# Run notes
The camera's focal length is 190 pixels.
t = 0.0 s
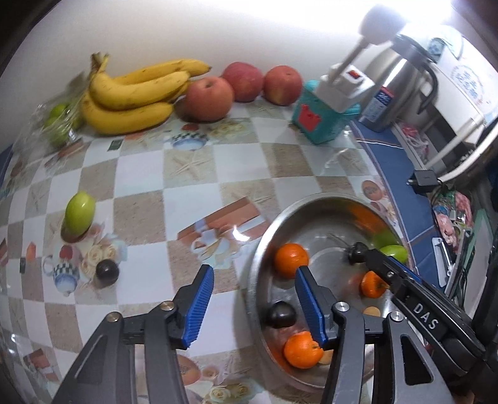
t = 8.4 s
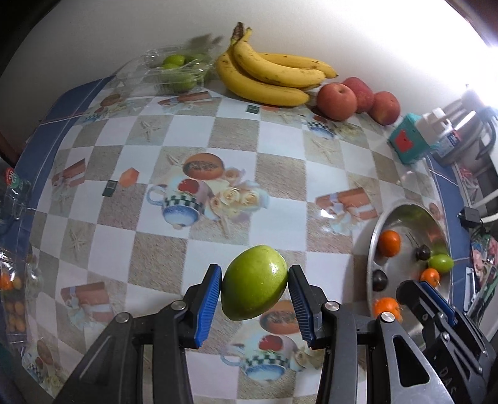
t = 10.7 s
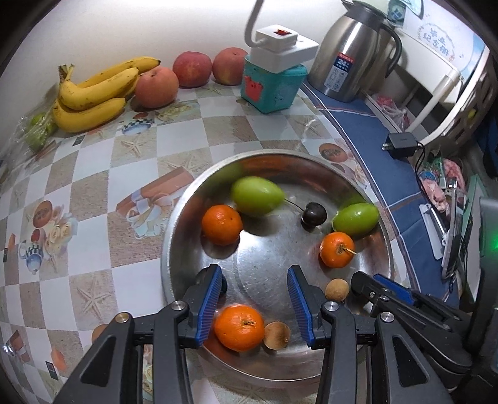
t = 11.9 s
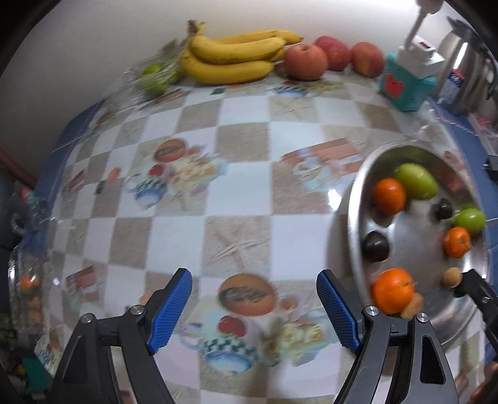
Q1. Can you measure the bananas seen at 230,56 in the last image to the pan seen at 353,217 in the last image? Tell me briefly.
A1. Approximately 11.6 inches.

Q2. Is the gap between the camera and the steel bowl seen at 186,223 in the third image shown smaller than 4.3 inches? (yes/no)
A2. no

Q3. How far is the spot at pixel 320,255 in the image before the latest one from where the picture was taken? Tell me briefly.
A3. 7.2 inches.

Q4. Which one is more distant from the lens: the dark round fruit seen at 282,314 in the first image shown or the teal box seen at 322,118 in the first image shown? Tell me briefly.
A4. It would be the teal box.

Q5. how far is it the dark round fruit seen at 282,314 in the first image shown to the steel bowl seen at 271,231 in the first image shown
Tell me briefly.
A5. They're about 3.2 inches apart.

